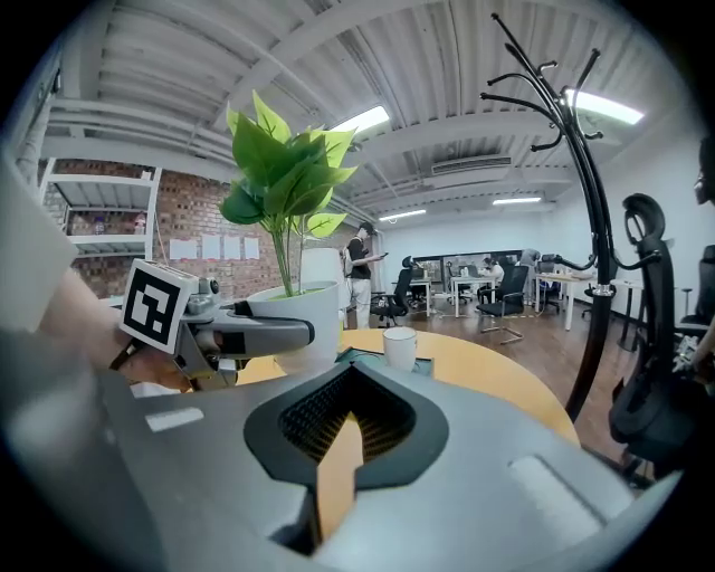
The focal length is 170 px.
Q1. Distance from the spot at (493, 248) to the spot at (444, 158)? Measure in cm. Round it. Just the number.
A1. 313

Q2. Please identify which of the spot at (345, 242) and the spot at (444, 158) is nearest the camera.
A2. spot at (444, 158)

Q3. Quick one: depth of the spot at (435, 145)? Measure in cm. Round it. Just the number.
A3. 213

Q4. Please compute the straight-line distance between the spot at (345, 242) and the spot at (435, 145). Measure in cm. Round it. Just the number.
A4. 286

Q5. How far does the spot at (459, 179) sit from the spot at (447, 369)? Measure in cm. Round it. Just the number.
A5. 343

